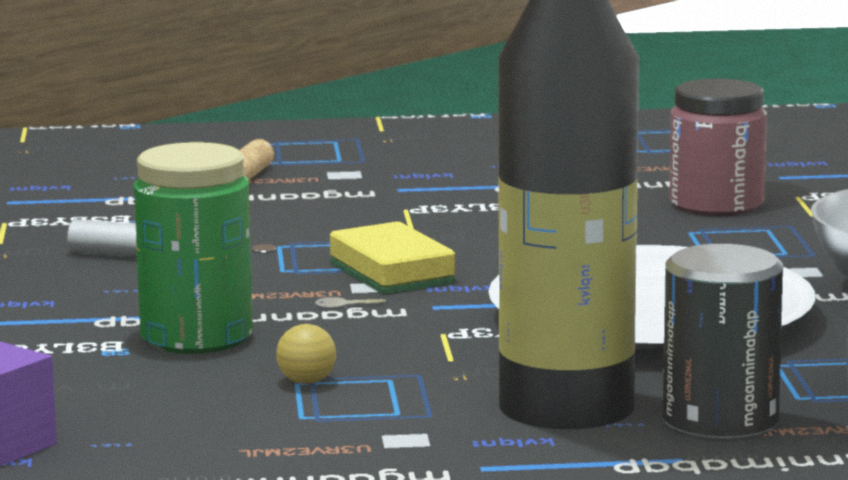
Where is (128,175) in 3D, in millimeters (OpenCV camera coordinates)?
(-254, -55, 2350)

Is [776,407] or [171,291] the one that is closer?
[776,407]

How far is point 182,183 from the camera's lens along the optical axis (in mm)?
1851

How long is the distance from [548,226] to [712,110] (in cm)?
51.1

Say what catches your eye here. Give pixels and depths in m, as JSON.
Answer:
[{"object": "jar", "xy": [717, 147], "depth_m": 2.186}]

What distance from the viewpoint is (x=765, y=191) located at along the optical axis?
228.0 centimetres

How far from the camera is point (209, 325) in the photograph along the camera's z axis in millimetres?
1879

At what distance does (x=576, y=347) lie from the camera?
1723 mm

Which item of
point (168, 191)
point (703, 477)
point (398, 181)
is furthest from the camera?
point (398, 181)

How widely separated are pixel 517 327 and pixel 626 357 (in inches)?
2.89

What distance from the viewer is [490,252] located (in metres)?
2.117

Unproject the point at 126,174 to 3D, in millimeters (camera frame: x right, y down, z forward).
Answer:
(-256, -56, 2353)

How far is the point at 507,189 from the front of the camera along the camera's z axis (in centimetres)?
171.8

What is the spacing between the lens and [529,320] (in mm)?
1726

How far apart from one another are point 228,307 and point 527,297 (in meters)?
0.256

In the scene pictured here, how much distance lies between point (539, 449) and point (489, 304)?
299 mm

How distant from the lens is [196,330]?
1878 millimetres

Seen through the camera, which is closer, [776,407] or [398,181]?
[776,407]
